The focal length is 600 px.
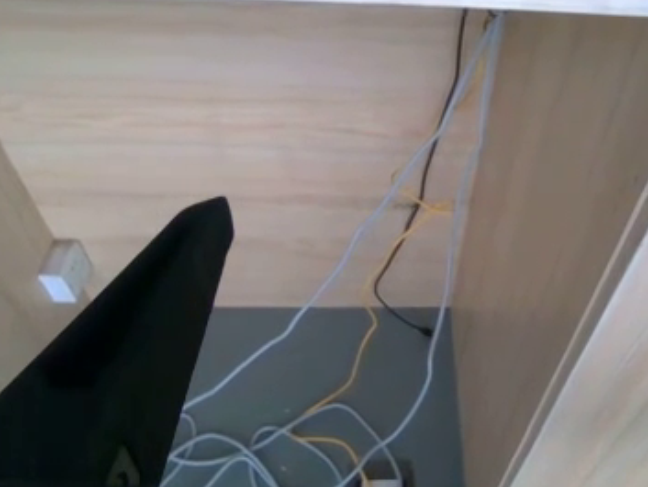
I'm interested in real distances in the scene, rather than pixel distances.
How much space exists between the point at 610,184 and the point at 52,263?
105.1cm

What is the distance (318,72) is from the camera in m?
0.915

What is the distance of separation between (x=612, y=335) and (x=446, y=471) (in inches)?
28.69

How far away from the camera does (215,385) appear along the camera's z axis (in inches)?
49.47

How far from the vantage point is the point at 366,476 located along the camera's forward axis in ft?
3.643

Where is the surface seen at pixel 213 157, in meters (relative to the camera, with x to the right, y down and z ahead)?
(-0.176, -0.144, 1.057)

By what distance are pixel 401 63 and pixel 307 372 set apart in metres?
0.653

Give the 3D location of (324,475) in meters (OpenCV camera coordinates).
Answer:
(0.007, 0.423, 1.124)

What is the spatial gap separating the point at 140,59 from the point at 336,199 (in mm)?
386

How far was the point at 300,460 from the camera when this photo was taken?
3.754 ft

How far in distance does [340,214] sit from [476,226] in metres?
0.266

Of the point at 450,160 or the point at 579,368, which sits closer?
the point at 579,368

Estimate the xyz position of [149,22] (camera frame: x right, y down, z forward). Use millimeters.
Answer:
(-235, -305, 887)

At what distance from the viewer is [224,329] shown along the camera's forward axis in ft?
4.368

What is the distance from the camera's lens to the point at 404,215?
3.679 ft

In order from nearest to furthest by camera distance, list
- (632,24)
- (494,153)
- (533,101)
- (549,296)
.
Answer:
(632,24)
(549,296)
(533,101)
(494,153)

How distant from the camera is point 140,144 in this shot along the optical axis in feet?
3.452

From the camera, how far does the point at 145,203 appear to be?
1.156m

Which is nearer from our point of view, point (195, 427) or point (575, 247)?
point (575, 247)

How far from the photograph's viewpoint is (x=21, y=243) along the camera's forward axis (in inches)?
44.47

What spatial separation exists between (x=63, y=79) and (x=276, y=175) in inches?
13.58

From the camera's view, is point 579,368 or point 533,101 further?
point 533,101

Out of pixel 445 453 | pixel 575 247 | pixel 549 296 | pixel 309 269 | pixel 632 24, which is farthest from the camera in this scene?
pixel 309 269
